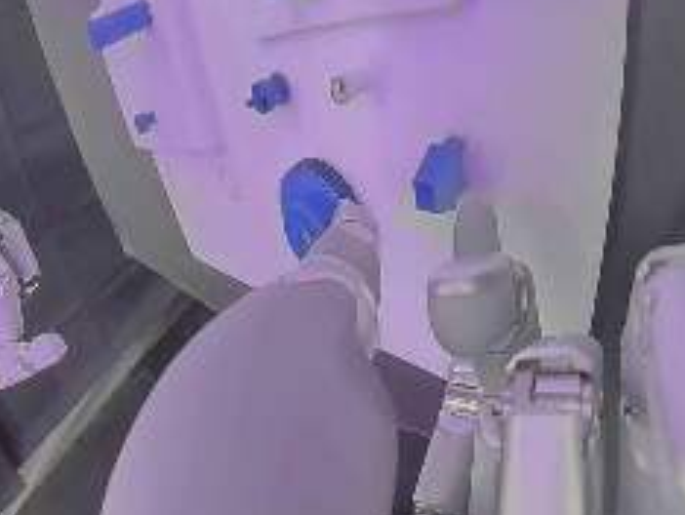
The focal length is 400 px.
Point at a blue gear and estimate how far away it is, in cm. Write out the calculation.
Position in the image: (311, 188)
Edge pixels: (285, 224), (335, 171)
Span in the image = √((335 − 285)² + (224 − 171)²) = 73 px
Actual span ≈ 3.9 cm
Depth = focal length × actual span / span in the image = 400 × 3.9 / 73 = 21.4 cm
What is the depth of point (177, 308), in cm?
142.5
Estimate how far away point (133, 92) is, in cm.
26.0
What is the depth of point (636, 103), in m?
0.105
